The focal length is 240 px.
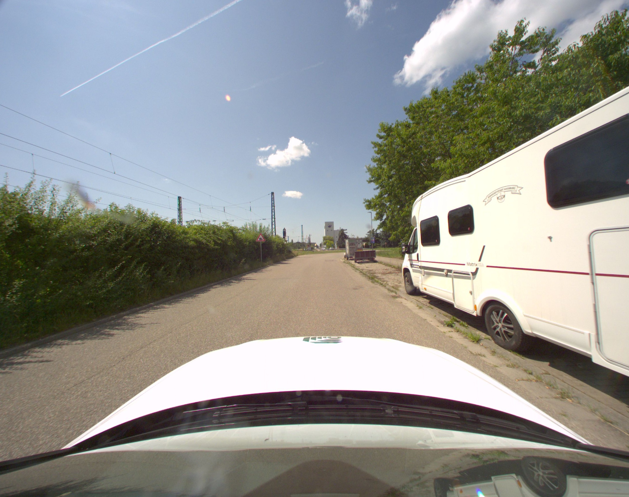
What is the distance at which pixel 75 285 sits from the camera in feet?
16.7

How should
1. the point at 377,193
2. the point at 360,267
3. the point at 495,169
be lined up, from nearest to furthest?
the point at 495,169, the point at 377,193, the point at 360,267

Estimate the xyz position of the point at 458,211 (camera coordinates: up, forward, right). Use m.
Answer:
(0.64, 4.31, 2.55)

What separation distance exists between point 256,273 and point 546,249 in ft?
44.3

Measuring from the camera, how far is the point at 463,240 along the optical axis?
4134 millimetres

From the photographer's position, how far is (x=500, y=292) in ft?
10.8

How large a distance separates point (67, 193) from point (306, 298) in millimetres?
6095

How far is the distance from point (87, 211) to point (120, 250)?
1310 mm

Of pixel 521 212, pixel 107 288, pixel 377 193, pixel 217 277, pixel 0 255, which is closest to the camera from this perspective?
pixel 521 212

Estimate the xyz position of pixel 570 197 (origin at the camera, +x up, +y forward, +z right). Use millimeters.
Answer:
(492, 2362, 2522)

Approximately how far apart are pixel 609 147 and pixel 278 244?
28103 mm

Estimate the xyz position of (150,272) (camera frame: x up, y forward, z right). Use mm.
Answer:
(-848, 7947, -5675)

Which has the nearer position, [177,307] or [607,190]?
[607,190]

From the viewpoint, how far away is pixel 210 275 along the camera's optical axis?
10.9 m

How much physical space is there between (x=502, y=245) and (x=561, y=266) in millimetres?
807

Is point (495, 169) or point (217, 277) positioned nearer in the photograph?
point (495, 169)

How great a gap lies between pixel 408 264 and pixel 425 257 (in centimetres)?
126

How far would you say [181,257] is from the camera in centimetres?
911

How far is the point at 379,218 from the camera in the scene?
12.4m

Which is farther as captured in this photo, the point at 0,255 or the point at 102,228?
the point at 102,228

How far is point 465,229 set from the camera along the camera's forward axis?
4.10m

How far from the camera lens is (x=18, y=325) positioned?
12.7 feet

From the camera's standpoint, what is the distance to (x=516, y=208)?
2.98 metres
